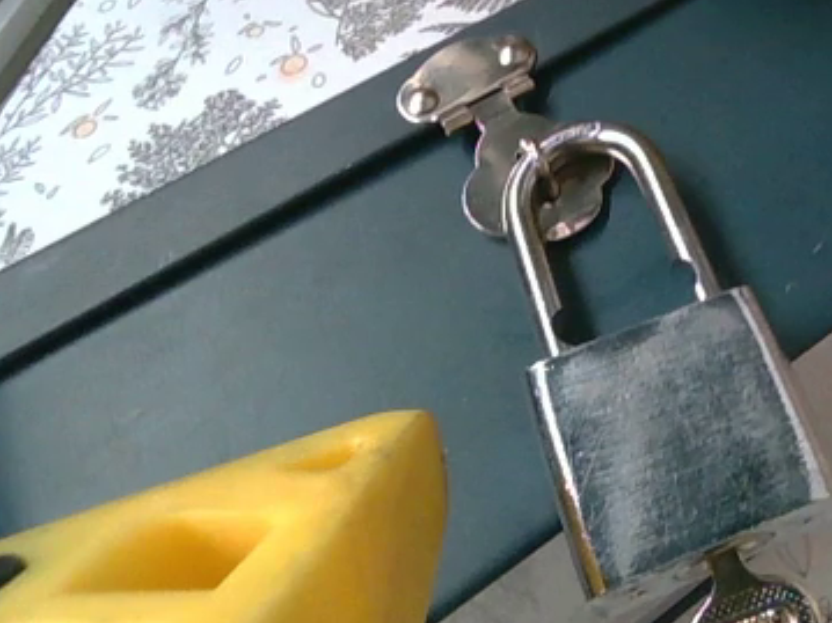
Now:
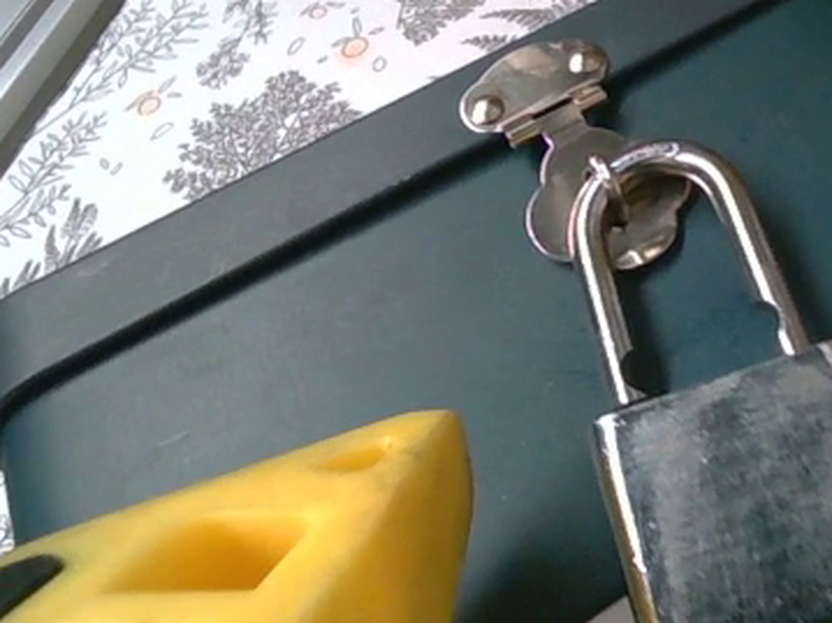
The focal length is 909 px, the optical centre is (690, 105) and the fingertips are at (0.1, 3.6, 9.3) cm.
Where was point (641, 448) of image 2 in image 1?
[570, 388]
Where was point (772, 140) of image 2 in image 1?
[689, 118]
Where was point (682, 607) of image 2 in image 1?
[609, 523]
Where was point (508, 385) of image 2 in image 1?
[449, 350]
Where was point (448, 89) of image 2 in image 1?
[384, 84]
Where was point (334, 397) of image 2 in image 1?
[284, 371]
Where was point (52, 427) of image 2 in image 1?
[8, 412]
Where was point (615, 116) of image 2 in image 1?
[543, 103]
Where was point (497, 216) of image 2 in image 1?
[434, 199]
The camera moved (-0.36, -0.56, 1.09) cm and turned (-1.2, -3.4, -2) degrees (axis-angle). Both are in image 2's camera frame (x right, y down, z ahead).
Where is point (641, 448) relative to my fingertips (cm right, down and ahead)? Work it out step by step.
Match in image 1: (570, 388)
Lens distortion: small
Corrected for the turn = (570, 388) rotated by (1.2, 3.4, 2) degrees = (616, 362)
Parallax in y = 362 - 448 = -86 px
Pixels from centre = 362 - 105 = 257 px
Depth = (focal length · move down - pixels from centre · move ahead) / parallax = (909 · (-0.56) - 257 · 1.09) / (-86) = (-509.04 - 280.13) / (-86) = -789.17 / (-86) = 9.2 cm
Right of the camera = (x - centre x) · depth / focal length = (641 - 690) · 9.2 / 909 = -0.5 cm
Down from the camera = (y - centre y) · depth / focal length = (448 - 105) · 9.2 / 909 = 3.5 cm
From the fingertips = (right, down, depth) - fingertips = (-0.5, 3.5, 9.2) - (0.1, 3.6, 9.3) = (-0.6, -0.1, -0.1) cm
Would closing now pinch that exact spot? yes
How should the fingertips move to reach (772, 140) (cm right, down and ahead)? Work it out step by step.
Match in image 1: (689, 118)
Lens distortion: small
Corrected for the turn = (689, 118) rotated by (1.2, 3.4, 2) degrees = (743, 100)
Parallax in y = 100 - 140 = -40 px
Pixels from centre = 100 - 105 = -5 px
Depth = (focal length · move down - pixels from centre · move ahead) / parallax = (909 · (-0.56) - (-5) · 1.09) / (-40) = (-509.04 - (-5.45)) / (-40) = -503.59 / (-40) = 12.6 cm
Right of the camera = (x - centre x) · depth / focal length = (772 - 690) · 12.6 / 909 = 1.1 cm
Down from the camera = (y - centre y) · depth / focal length = (140 - 105) · 12.6 / 909 = 0.5 cm
From the fingertips = (right, down, depth) - fingertips = (1.1, 0.5, 12.6) - (0.1, 3.6, 9.3) = (1.0, -3.1, 3.3) cm
Would closing now pinch that exact spot? no
